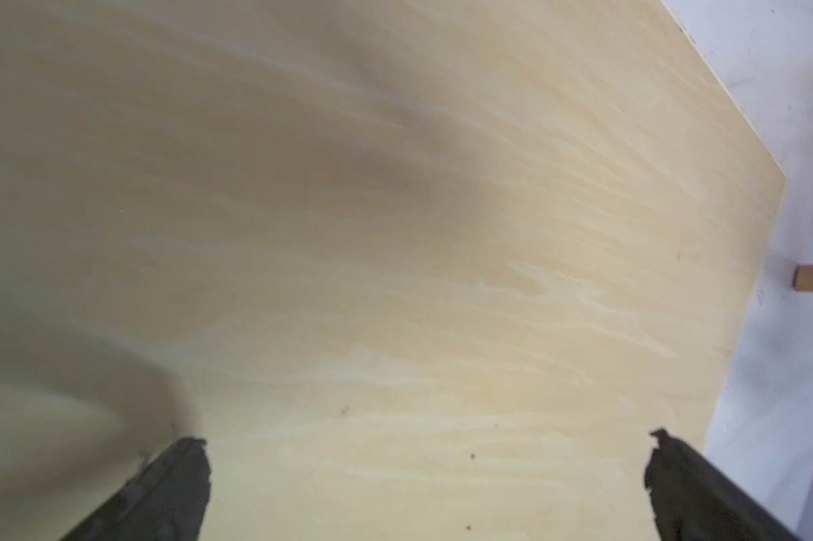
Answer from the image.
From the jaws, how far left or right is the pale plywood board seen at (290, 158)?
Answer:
3.8 centimeters left
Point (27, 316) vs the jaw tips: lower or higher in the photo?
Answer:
higher
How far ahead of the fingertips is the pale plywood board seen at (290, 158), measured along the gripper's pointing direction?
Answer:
approx. 4.5 centimeters
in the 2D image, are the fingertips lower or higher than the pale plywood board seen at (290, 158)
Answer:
lower
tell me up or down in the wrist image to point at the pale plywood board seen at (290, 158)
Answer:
up
